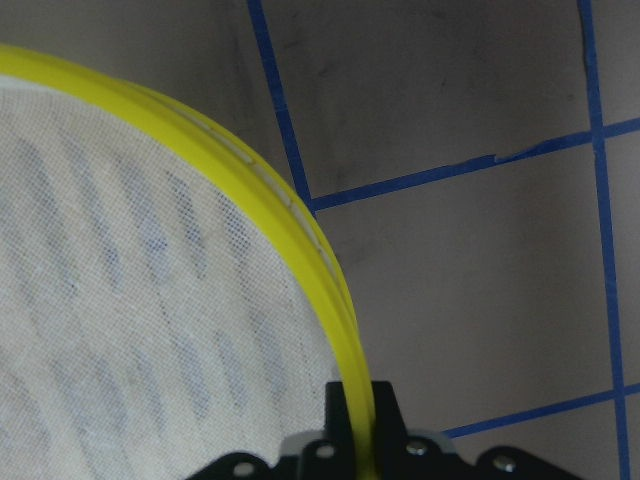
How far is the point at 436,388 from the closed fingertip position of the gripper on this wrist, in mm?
280

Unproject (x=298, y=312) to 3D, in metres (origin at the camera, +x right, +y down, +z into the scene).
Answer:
(-0.009, 0.024, 0.148)

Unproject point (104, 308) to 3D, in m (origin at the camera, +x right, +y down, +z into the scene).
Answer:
(-0.072, 0.023, 0.149)

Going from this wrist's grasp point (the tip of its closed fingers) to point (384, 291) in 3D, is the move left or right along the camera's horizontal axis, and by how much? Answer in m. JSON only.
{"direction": "right", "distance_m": 0.038}

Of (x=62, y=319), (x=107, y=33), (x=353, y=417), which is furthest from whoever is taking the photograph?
(x=107, y=33)

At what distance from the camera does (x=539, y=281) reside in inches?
15.51

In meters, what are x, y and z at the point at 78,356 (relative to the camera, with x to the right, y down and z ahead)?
(-0.082, 0.040, 0.153)

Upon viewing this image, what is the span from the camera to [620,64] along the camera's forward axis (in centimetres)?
35.3

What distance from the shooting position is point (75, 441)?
0.160m

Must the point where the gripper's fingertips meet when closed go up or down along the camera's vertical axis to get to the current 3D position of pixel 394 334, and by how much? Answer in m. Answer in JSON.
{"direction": "down", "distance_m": 0.024}

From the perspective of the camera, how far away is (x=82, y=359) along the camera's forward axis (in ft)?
0.503

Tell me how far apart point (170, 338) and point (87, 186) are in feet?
0.177

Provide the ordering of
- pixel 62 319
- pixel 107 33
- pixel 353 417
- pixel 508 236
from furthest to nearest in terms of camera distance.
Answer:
1. pixel 508 236
2. pixel 107 33
3. pixel 62 319
4. pixel 353 417

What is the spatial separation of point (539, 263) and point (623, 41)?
0.598ft

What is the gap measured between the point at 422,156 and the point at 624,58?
170mm

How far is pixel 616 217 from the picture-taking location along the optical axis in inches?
15.08

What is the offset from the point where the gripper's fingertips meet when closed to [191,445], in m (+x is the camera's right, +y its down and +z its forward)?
(-0.057, 0.012, 0.000)

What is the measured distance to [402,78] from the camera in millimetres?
348

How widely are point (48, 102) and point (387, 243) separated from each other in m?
0.285

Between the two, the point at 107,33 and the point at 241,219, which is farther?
the point at 107,33

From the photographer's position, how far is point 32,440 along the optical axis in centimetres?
16.0

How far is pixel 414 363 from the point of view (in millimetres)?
407

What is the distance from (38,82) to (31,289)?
0.076m

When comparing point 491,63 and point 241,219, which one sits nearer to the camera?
point 241,219

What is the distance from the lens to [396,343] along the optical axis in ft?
1.318

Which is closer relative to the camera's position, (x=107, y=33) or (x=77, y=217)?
(x=77, y=217)

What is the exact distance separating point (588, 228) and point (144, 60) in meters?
0.375
